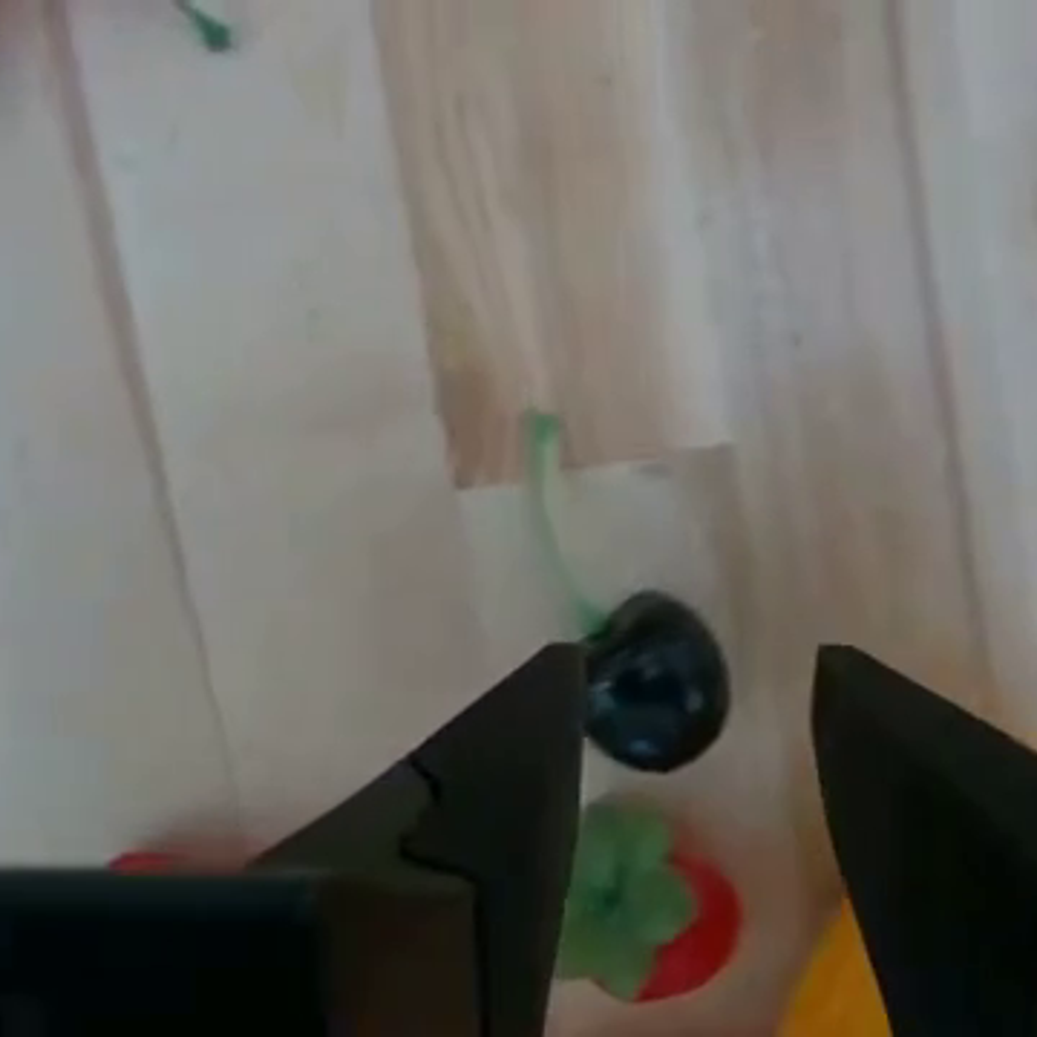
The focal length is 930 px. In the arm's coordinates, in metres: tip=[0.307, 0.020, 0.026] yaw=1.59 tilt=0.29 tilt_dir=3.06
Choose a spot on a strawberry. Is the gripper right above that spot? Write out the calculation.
Strawberry: pixel (658, 900)
Where the gripper would land: (685, 640)
Gap right in the image ≈ -0.004 m
Gap up in the image ≈ -0.039 m
Image right, in the arm's axes = (cos(yaw), sin(yaw)) = (cos(1.59), sin(1.59)) = (-0.019, 1.000)
Image up, in the arm's axes = (-sin(yaw), cos(yaw)) = (-1.000, -0.019)
Move = gap right × image right + gap up × image up = -0.004 × (-0.019, 1.000) + (-0.039) × (-1.000, -0.019) = (0.039, -0.003) m
Target = tip + move = (0.307, 0.020) + (0.039, -0.003) = (0.346, 0.017) m
Distance to move = √(0.039² + (-0.003)²) = 0.039 m
Lined up (within 0.02 m)? 0.039 ≥ 0.02, so no
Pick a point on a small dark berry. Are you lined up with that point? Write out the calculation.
Small dark berry: pixel (658, 687)
Where the gripper would land: (685, 640)
Gap right in the image ≈ -0.004 m
Gap up in the image ≈ -0.006 m
Image right, in the arm's axes = (cos(yaw), sin(yaw)) = (cos(1.59), sin(1.59)) = (-0.019, 1.000)
Image up, in the arm's axes = (-sin(yaw), cos(yaw)) = (-1.000, -0.019)
Move = gap right × image right + gap up × image up = -0.004 × (-0.019, 1.000) + (-0.006) × (-1.000, -0.019) = (0.006, -0.004) m
Target = tip + move = (0.307, 0.020) + (0.006, -0.004) = (0.313, 0.016) m
Distance to move = √(0.006² + (-0.004)²) = 0.007 m
Lined up (within 0.02 m)? 0.007 < 0.02, so yes
